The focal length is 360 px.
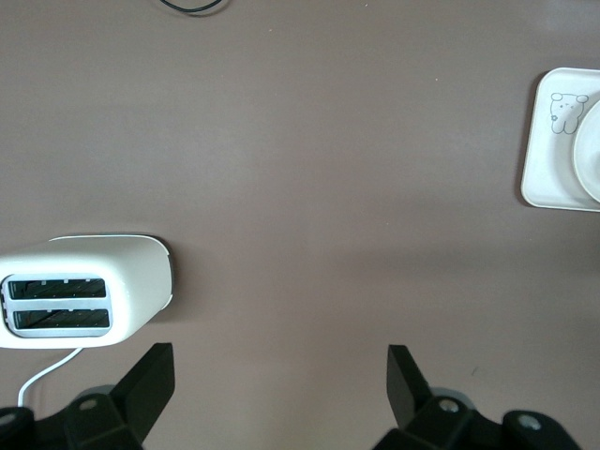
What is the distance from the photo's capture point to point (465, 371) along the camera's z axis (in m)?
0.65

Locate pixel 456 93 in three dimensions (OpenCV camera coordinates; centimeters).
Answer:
(24.7, -21.9, 58.1)

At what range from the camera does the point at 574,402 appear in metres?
0.66

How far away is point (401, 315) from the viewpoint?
2.087 ft

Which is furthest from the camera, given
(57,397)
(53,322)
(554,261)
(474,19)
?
(57,397)

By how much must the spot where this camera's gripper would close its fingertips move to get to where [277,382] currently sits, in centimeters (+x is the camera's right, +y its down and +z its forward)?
(-3.7, 21.7, 49.2)

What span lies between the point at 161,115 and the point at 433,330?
590 mm

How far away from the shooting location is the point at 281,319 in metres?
0.64

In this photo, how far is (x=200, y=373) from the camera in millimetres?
655

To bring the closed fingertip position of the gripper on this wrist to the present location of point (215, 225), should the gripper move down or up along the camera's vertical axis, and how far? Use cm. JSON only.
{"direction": "up", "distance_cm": 6.8}

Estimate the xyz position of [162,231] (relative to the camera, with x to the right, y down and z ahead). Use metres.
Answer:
(-0.239, 0.003, 0.617)

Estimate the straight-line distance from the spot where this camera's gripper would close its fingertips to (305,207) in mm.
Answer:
457

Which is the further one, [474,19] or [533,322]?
[533,322]

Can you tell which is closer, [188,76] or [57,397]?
[188,76]

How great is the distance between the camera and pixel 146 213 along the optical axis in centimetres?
61.3

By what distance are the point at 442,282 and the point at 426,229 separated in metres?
0.10

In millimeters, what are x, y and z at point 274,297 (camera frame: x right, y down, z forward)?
(-50, 119, 633)

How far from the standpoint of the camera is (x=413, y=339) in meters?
0.64

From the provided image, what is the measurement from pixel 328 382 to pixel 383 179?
1.230 ft

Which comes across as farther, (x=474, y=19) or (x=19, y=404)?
(x=19, y=404)

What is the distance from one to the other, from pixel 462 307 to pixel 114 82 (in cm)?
69.5

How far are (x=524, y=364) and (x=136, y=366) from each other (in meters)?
0.72

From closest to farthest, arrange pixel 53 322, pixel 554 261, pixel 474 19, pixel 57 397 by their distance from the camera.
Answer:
1. pixel 53 322
2. pixel 474 19
3. pixel 554 261
4. pixel 57 397

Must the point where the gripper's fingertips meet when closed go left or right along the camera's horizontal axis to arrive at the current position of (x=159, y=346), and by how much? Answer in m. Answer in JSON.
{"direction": "left", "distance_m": 0.050}

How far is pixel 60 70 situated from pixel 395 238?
0.61 metres

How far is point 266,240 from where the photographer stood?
2.029ft

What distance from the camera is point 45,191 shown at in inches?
23.97
